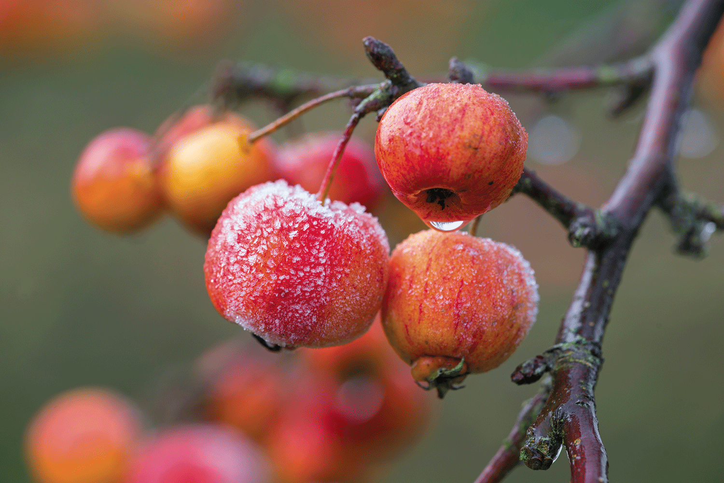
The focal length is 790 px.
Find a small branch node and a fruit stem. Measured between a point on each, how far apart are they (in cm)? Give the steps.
Small branch node: at (389, 64), depth ~ 11.9 cm
Fruit stem: at (308, 107), depth ~ 12.9 cm
Offset in the image plane ~ 1.4 cm
Depth offset = 12.9 - 11.9 = 1.0 cm
Straight-line distance = sqrt(offset in the image plane**2 + depth offset**2) = sqrt(1.4**2 + 1.0**2) = 1.7 cm
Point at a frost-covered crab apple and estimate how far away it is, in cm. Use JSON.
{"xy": [296, 267], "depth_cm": 12.1}
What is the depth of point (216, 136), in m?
0.173
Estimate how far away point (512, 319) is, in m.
0.126
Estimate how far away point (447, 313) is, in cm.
12.4
